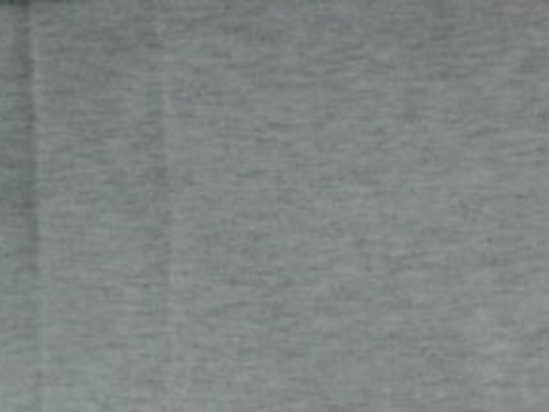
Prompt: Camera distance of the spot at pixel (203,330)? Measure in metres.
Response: Estimated at 0.290 m.

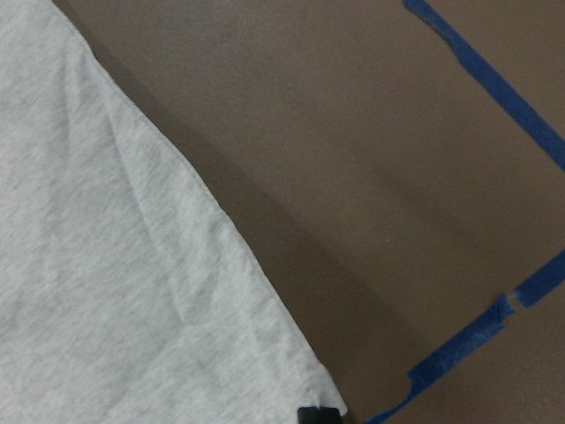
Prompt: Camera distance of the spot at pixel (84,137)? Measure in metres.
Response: Estimated at 0.224 m.

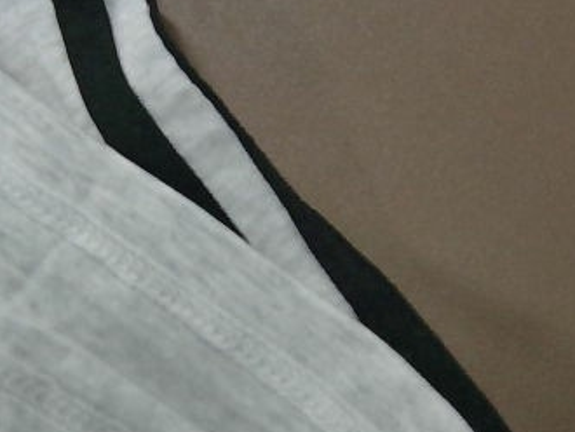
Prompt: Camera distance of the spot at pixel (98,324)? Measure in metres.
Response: Estimated at 0.168 m.

